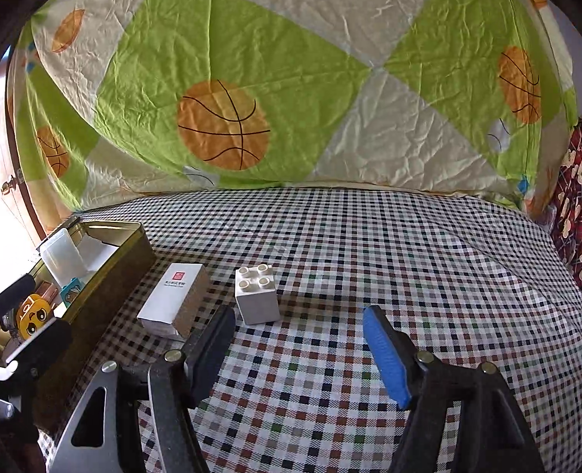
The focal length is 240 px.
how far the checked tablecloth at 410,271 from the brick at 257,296 approximately 16.1 cm
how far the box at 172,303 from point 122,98 approximately 39.0 cm
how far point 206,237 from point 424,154 approximately 35.5 cm
